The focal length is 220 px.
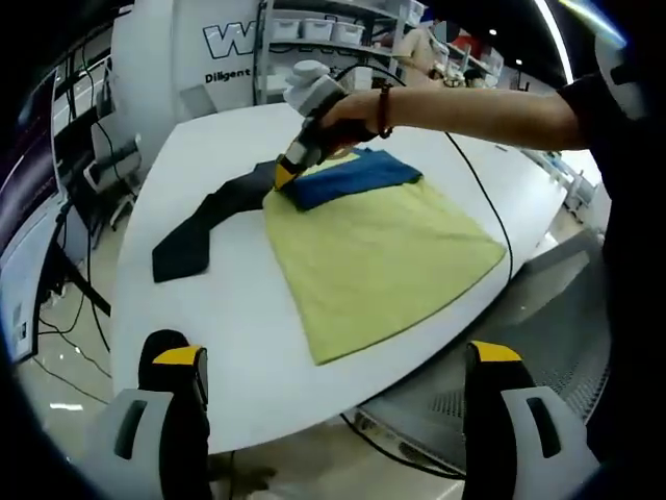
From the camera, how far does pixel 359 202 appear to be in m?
0.363

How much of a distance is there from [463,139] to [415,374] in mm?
1138

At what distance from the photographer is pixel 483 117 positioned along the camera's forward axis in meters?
0.180

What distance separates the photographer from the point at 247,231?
293 millimetres

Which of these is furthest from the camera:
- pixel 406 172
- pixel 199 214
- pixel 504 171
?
pixel 504 171

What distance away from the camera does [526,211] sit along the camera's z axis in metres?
0.465

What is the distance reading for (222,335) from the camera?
192mm

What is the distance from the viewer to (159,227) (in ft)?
0.919

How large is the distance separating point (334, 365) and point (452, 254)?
0.770 ft

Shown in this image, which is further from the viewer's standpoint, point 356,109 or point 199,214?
point 199,214

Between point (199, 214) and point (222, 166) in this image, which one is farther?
point (222, 166)

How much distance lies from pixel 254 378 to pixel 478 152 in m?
1.074

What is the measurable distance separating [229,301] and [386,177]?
14.51 inches

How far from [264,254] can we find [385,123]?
0.223 metres

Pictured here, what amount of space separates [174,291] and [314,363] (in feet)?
0.623

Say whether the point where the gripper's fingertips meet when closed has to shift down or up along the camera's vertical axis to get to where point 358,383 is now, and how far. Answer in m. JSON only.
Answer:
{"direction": "down", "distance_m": 0.074}

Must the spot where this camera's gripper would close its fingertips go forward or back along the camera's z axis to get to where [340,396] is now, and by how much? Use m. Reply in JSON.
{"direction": "forward", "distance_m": 0.045}

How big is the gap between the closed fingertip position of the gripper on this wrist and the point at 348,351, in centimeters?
9.0

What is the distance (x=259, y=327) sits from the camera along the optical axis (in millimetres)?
205

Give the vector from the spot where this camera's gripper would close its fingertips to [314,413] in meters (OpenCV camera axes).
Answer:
(-0.018, 0.093, 0.031)

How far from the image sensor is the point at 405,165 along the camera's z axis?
1.598 ft

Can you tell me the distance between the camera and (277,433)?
137 mm

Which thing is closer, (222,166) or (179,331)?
(179,331)

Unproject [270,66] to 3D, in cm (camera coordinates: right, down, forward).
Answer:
(-70.8, -192.2, 162.7)

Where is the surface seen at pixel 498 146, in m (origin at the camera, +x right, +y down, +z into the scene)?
(1.080, -0.695, 1.063)

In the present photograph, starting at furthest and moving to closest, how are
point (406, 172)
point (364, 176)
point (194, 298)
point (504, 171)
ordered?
point (504, 171) > point (406, 172) > point (364, 176) > point (194, 298)

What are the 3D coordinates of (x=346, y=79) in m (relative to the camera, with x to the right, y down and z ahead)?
(0.069, -1.422, 1.442)
